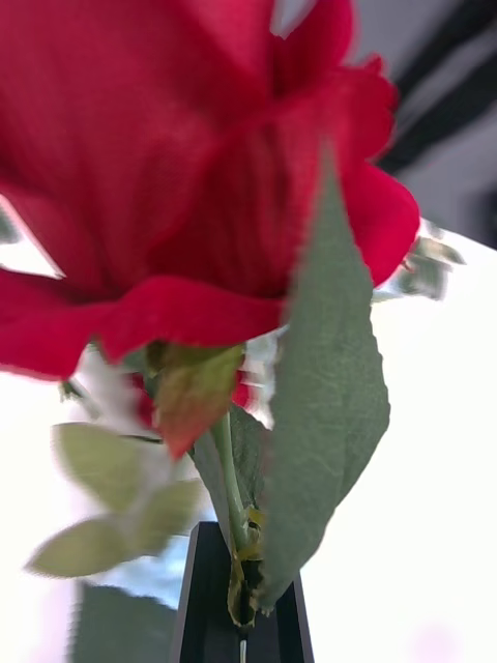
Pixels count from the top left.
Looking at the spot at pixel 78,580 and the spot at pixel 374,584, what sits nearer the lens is the spot at pixel 78,580.
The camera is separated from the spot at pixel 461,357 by 488mm.
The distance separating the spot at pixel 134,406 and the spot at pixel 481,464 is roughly 412mm.
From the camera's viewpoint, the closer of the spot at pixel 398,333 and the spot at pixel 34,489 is the spot at pixel 34,489.
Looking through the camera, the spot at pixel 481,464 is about 469mm away.
